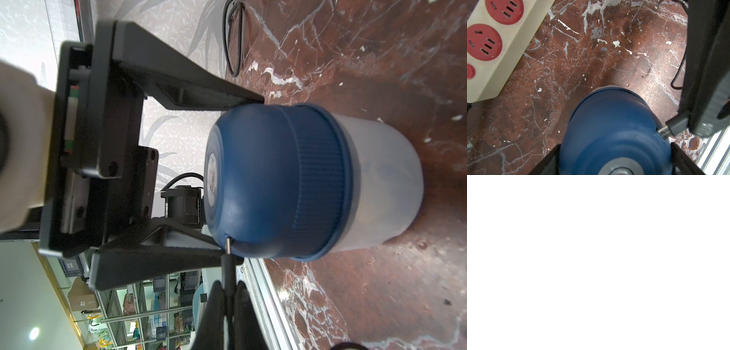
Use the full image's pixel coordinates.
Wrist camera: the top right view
(1) Give the depth of the cordless meat grinder seen at 615,124 relative to the camera. Answer in cm. Roughly is fine.
Solution: Depth: 7 cm.
(2) Give the depth of the charging plug seen at 671,127 relative to the camera. Answer in cm. Roughly is fine.
Solution: Depth: 7 cm.
(3) Give the depth of the power strip seen at 483,39 relative to the camera. Answer in cm. Roughly is fine.
Solution: Depth: 13 cm.
(4) Left or right of the claw is the power strip seen at 483,39?
Solution: Easy: left.
